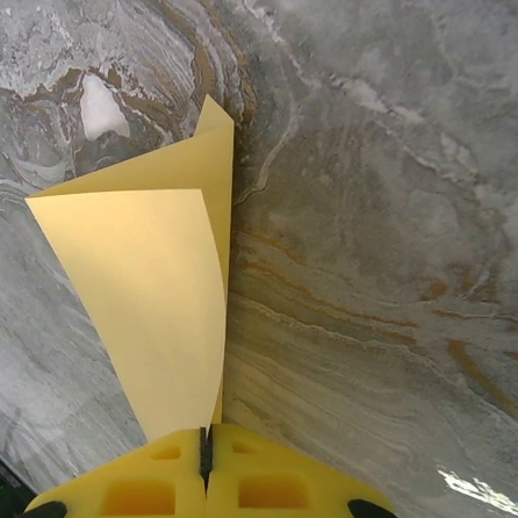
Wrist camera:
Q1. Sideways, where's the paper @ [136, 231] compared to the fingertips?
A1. Roughly 0.7 inches left.

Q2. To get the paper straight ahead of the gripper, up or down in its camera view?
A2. Up, in the image.

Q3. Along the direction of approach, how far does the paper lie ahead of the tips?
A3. 1.8 inches ahead.

